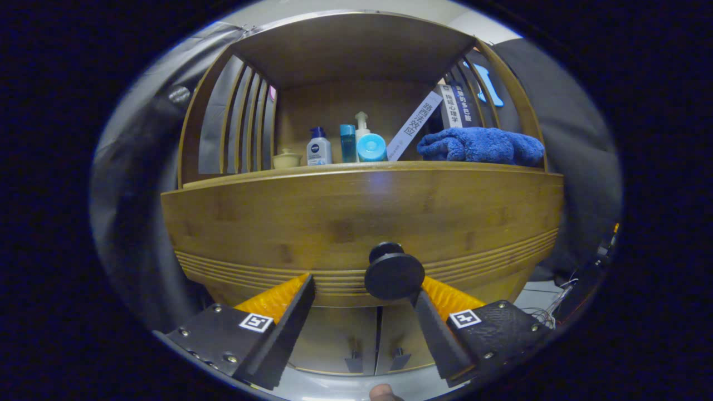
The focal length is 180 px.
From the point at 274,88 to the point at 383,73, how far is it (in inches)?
14.30

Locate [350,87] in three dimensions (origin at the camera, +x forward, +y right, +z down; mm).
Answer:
(469, -33, -451)

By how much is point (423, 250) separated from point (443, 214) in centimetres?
4.1

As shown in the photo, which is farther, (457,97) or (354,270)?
(457,97)

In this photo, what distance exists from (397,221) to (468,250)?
86 millimetres

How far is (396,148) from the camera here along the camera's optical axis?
340mm

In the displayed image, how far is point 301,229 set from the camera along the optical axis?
0.479 ft

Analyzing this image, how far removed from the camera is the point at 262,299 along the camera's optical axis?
0.09 metres

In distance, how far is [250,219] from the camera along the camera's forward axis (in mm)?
143

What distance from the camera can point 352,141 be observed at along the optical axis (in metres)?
0.42

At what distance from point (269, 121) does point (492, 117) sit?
1.984 ft

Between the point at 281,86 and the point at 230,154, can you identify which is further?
the point at 281,86

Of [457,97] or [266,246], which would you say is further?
[457,97]

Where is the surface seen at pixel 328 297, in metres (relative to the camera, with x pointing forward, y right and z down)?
(0.155, -0.031, 0.100)

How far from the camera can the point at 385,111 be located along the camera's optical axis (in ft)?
1.59

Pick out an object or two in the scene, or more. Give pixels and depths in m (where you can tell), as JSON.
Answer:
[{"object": "countertop", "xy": [250, 177]}, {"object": "blue bottle", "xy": [348, 143], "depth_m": 0.424}, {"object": "round blue container", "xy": [371, 147], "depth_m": 0.185}, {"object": "blue towel", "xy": [482, 146], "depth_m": 0.164}, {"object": "pump bottle", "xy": [363, 127], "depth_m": 0.437}, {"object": "small cream jar", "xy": [287, 159], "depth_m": 0.407}]

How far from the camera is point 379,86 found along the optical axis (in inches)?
18.45

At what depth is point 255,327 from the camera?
58mm
